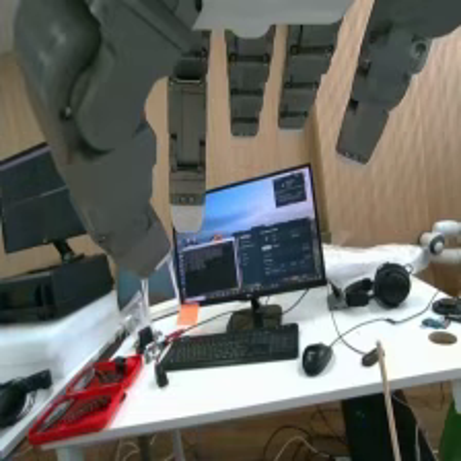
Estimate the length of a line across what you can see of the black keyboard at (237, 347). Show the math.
Real span ≈ 41.9 cm
Opposite edges: (168, 355), (297, 341)
Span in the image = √((297 - 168)² + (355 - 341)²) = 130 px
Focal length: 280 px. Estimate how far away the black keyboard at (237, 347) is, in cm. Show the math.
Distance from the camera = focal length · real span / span in the image = 280 · 41.9 / 130 = 90.2 cm
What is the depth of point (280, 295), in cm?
120.9
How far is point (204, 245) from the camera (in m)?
1.069
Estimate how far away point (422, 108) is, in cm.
237.6
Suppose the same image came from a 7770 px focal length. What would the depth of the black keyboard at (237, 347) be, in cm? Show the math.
Distance from the camera = focal length · real span / span in the image = 7770 · 41.9 / 130 = 2504.3 cm
